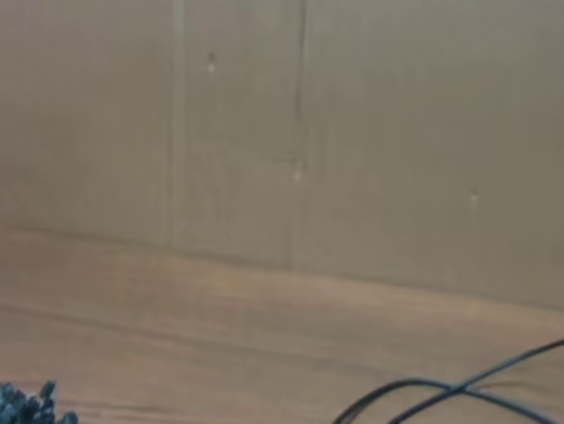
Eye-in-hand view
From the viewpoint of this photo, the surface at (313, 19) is 60 cm away.
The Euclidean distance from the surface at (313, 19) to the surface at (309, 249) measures 25 cm.
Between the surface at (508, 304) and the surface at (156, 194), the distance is 42 cm.
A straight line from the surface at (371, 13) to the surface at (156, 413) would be 42 cm long.
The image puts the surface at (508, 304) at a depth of 63 cm.
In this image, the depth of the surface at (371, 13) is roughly 58 cm.
